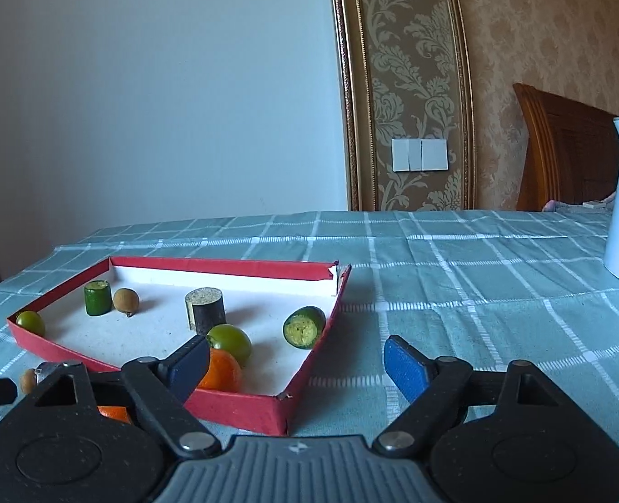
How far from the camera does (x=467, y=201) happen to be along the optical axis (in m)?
0.950

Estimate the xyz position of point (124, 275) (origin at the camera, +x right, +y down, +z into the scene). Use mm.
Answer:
(-247, 31, 408)

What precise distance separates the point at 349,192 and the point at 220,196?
0.353 meters

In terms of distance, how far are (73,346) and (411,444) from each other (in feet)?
1.090

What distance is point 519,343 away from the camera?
0.239m

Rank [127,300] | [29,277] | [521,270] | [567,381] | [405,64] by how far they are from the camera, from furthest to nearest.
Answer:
[405,64] → [29,277] → [521,270] → [127,300] → [567,381]

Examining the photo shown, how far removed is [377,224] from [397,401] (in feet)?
1.363

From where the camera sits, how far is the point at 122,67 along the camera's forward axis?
75.0 centimetres

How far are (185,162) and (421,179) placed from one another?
656mm

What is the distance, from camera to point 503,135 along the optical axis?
96.4 centimetres

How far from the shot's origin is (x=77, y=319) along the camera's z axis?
312 mm

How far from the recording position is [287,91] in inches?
33.43

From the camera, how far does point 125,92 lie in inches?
30.57

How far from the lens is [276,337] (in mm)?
280

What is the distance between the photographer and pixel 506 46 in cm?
87.0

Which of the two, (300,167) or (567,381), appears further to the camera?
(300,167)

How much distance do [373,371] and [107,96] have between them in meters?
0.975

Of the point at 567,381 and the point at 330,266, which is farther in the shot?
the point at 330,266

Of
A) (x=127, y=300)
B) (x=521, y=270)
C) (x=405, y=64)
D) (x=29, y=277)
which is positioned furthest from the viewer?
(x=405, y=64)

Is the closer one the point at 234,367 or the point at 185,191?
the point at 234,367

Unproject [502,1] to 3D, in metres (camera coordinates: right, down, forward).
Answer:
(0.697, -0.893, 0.816)

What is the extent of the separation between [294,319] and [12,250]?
3.784 ft

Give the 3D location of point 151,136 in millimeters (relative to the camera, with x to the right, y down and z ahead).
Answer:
(-434, -321, 830)
